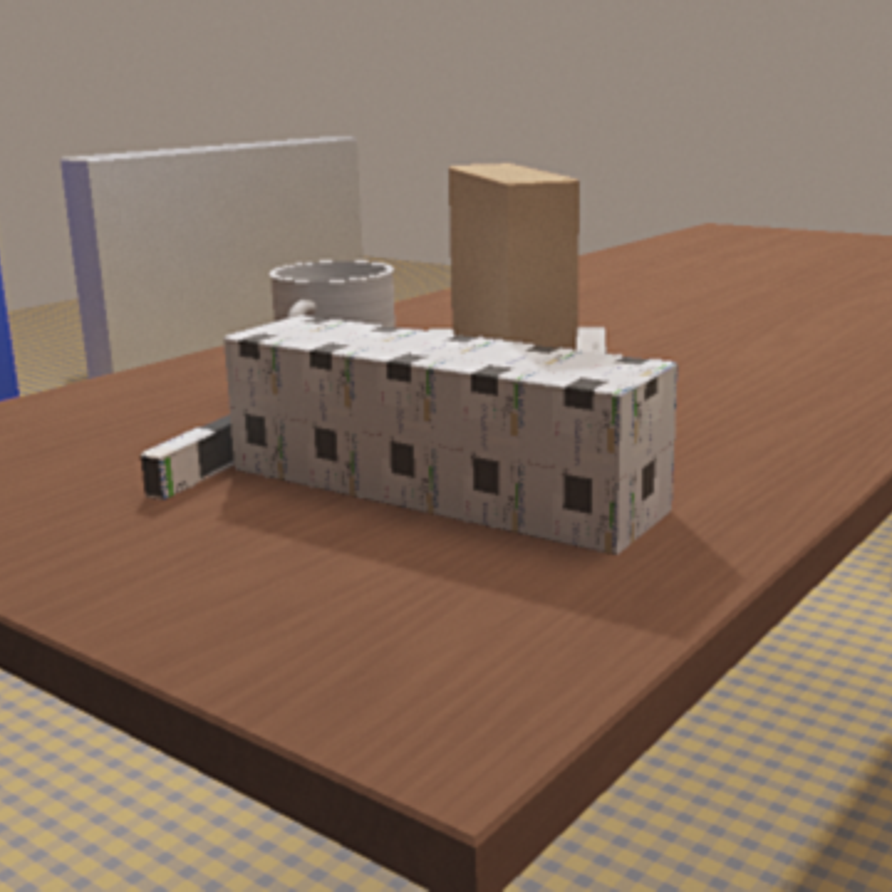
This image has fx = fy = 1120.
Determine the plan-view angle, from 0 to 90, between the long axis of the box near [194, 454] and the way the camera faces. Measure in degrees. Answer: 26 degrees
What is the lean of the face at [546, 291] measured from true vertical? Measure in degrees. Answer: 0 degrees
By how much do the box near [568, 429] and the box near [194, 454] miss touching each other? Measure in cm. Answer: 0.6 centimeters
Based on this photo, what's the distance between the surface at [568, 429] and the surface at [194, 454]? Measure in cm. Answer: 23.5 centimeters
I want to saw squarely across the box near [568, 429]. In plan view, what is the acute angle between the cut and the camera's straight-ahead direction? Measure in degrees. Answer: 34 degrees
